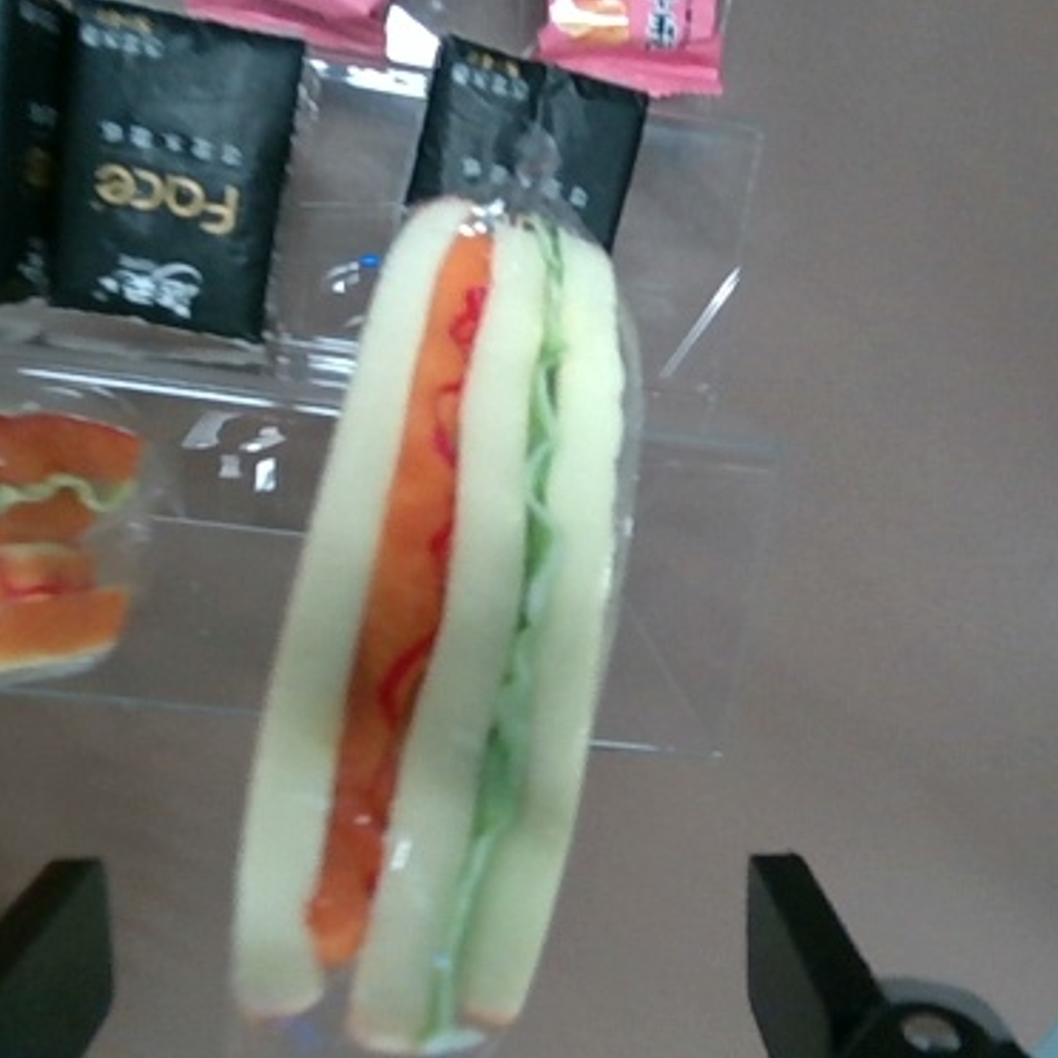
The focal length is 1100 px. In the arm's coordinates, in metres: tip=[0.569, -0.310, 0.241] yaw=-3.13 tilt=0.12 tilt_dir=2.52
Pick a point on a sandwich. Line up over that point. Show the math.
Sandwich: at (442, 632)
Where the gripper would land: (436, 840)
Offset right in the image ~ 0.003 m
Offset up in the image ~ 0.025 m
Image right, in the arm's axes = (cos(yaw), sin(yaw)) = (cos(-3.13), sin(-3.13)) = (-1.000, -0.012)
Image up, in the arm's axes = (-sin(yaw), cos(yaw)) = (0.012, -1.000)
Move = offset right * image right + offset up * image up = 0.003 * (-1.000, -0.012) + 0.025 * (0.012, -1.000) = (-0.003, -0.025) m
Goal = tip + move = (0.569, -0.310) + (-0.003, -0.025) = (0.566, -0.335) m
Distance to move = sqrt((-0.003)**2 + (-0.025)**2) = 0.025 m
Lined up to begin with (within 0.02 m)? 0.025 >= 0.02, so no
